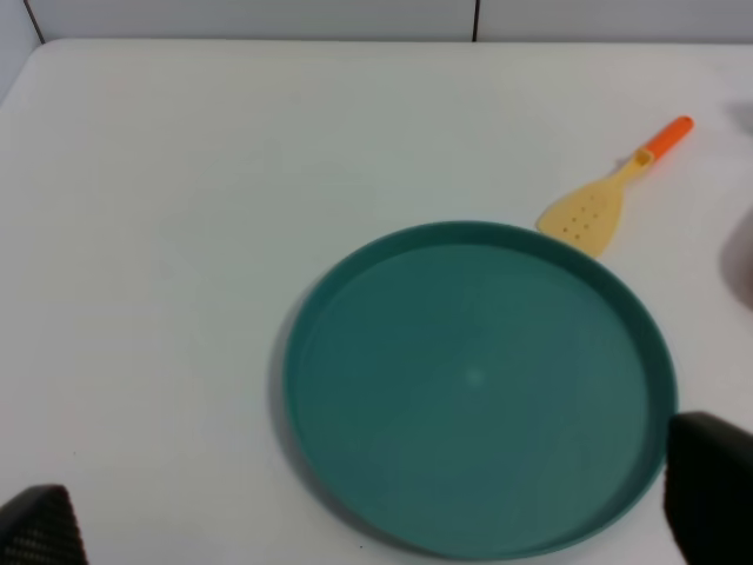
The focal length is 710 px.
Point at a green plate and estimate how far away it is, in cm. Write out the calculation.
Position in the image: (354, 390)
Edges: (284, 390), (675, 390)
Apparent size = 675 − 284 = 391 px
True size ≈ 22.5 cm
Distance = focal length × true size ÷ apparent size = 710 × 22.5 ÷ 391 = 40.9 cm
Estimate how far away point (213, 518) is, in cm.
37.3
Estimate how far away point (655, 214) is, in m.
0.524
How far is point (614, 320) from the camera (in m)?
0.452
